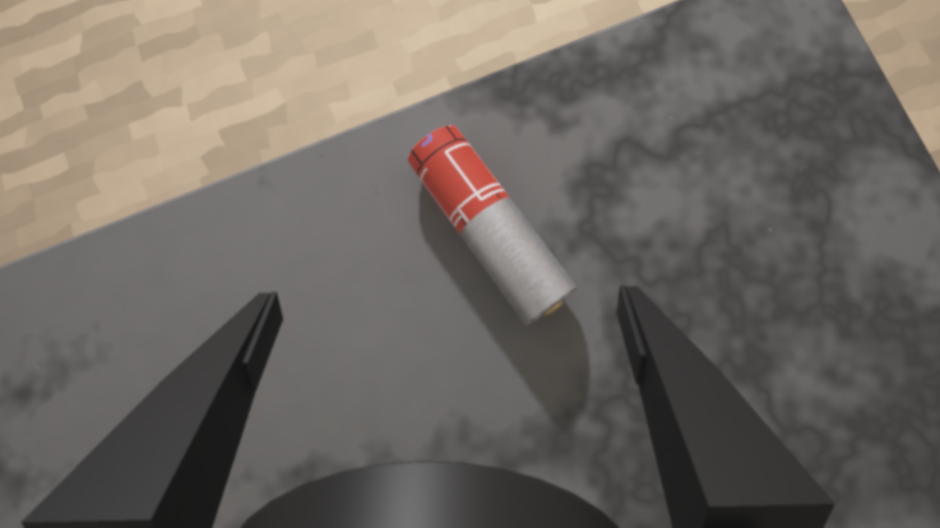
How far forward of the tool tip is the battery seen at [491, 223], along the tool axis?

That'd be 1.4 inches.

What's the forward offset of the spot at pixel [441, 232] from the fingertips along the tool axis?

2.1 inches or so.

How far laterally do the gripper fingers have to travel to be aligned with the battery seen at [491, 223]?

It's 0.5 inches right.

